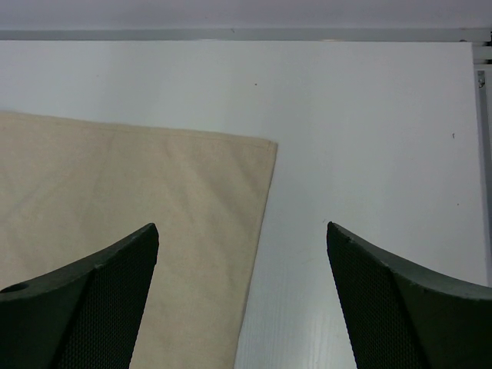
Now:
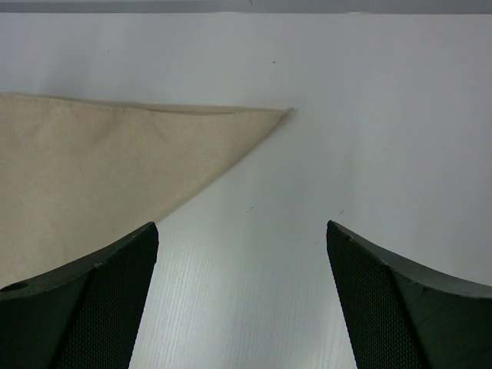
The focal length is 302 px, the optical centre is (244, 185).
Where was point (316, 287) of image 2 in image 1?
[305, 291]
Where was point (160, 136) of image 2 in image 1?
[158, 151]
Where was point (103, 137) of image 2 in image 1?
[104, 152]
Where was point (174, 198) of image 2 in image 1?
[171, 209]
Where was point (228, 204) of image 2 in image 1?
[223, 214]
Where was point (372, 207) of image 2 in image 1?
[355, 215]
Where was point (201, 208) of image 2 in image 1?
[198, 218]
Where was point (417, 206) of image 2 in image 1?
[395, 214]
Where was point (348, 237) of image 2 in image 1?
on the gripper
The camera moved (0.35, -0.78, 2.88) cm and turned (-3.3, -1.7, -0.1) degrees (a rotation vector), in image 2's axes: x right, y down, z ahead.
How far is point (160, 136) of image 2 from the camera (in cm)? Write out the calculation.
Match in image 1: (158, 151)
Lens distortion: small
Corrected for the turn = (158, 151) rotated by (3.3, 1.7, 0.1) degrees = (167, 133)
Shift in x = 167 - 160 = 7 px, too small to triangulate
Estimated depth ~ 41.4 cm
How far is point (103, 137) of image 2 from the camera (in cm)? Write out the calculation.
Match in image 1: (104, 152)
Lens distortion: small
Corrected for the turn = (104, 152) rotated by (3.3, 1.7, 0.1) degrees = (114, 135)
Shift in x = 114 - 103 = 11 px
Pixels from centre = 114 - 244 = -130 px
Depth = (focal length * move right - pixels from centre * move ahead) / shift = (302 * 0.35 - (-130) * 2.88) / 11 = (105.7 - (-374.4)) / 11 = 480.1 / 11 = 43.6 cm
